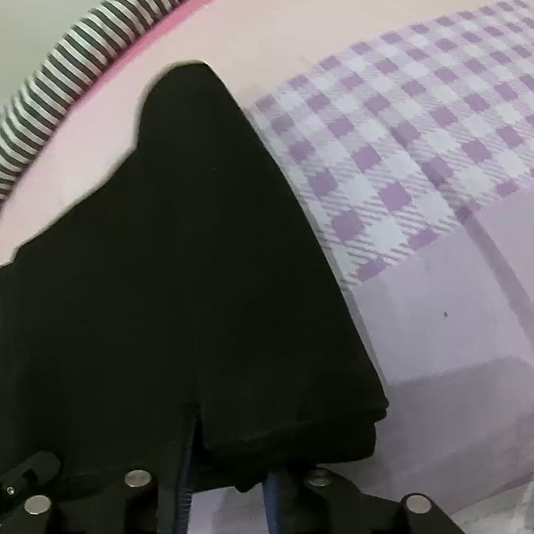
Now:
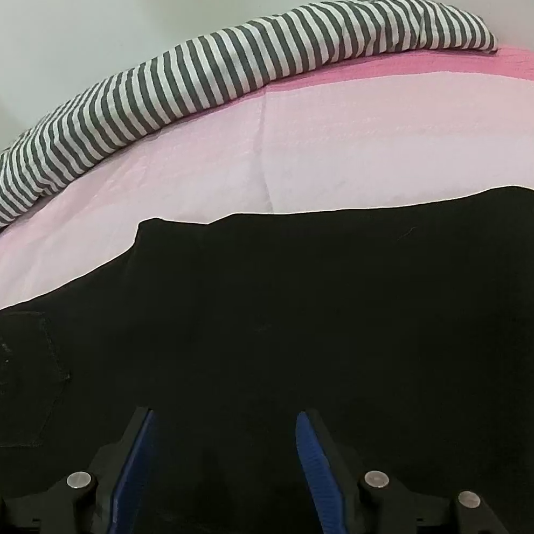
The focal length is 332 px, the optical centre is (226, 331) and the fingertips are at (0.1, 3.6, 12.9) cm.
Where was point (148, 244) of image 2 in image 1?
[5, 291]
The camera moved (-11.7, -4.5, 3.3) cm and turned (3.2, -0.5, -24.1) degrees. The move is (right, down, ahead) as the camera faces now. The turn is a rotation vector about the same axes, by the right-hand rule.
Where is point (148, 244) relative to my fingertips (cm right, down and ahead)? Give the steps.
In image 1: (5, 291)
Lens distortion: too large to triangulate
Estimated depth ~ 22.9 cm
Right of the camera ~ -5.6 cm
Down from the camera ~ -6.2 cm
From the fingertips = (right, down, depth) - fingertips = (-5.6, -6.2, 22.9) - (0.1, 3.6, 12.9) = (-5.7, -9.8, 10.0) cm
Is that point where the fingertips would close? no
